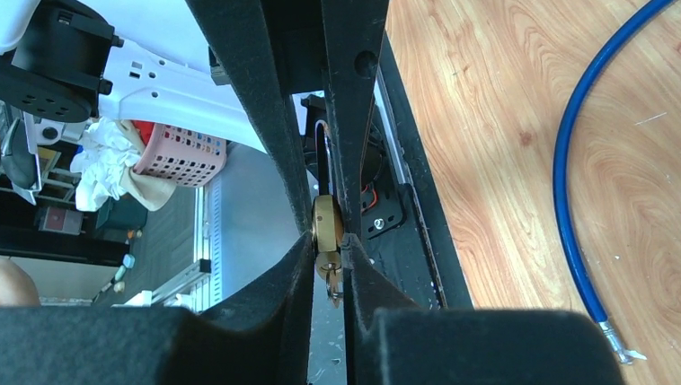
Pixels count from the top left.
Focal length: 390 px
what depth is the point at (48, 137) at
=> roughly 694 mm
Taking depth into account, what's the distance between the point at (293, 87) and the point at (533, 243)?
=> roughly 312 mm
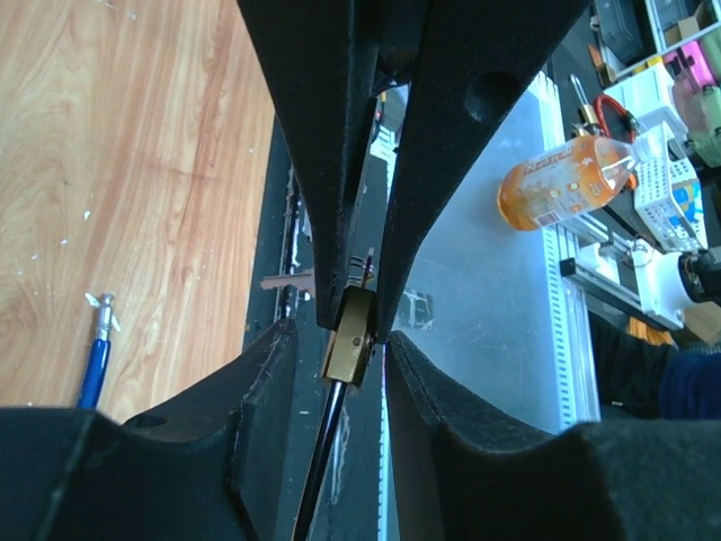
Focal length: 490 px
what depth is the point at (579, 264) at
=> roughly 802 mm
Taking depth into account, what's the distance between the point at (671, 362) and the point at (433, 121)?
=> roughly 1137 mm
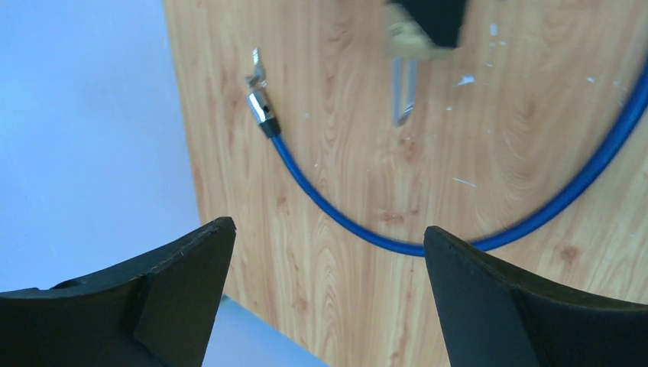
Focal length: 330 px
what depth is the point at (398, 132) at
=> roughly 341 mm
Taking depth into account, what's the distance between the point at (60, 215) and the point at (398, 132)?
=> roughly 495 mm
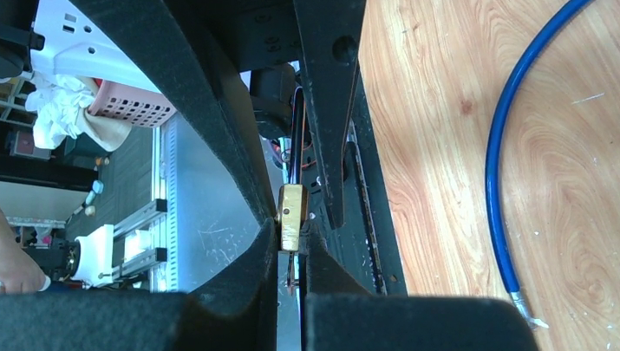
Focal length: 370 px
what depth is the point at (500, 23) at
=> roughly 384 mm
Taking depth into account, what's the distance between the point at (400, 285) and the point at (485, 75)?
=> roughly 244 mm
